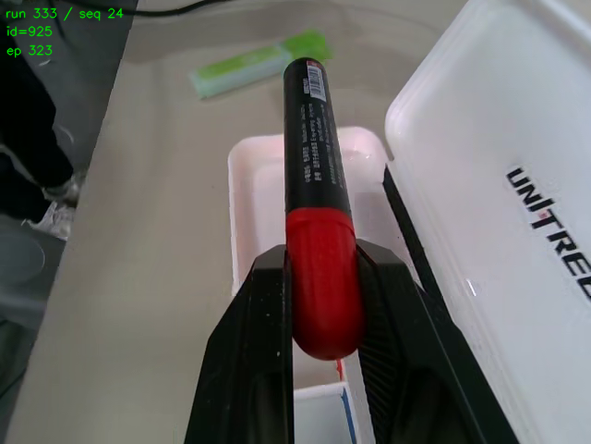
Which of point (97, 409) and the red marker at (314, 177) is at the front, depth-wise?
Comparing point (97, 409) with the red marker at (314, 177), the nearer to the camera is the red marker at (314, 177).
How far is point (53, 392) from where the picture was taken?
The photo places point (53, 392) at a depth of 15.6 cm.
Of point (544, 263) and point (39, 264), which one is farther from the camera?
Between point (39, 264) and point (544, 263), the more distant from the lens is point (39, 264).
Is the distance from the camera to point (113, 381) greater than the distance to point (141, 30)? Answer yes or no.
no
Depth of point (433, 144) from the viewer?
By my estimate, point (433, 144) is 18.1 cm from the camera.
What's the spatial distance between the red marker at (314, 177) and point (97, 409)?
Measured point to point, the red marker at (314, 177) and point (97, 409) are 13.6 cm apart.
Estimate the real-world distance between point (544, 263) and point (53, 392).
From point (544, 263) to point (53, 392) it is 20.5 cm.
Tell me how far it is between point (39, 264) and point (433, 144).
In the real scene, point (39, 264) and point (433, 144) are separated by 36.3 cm, point to point.
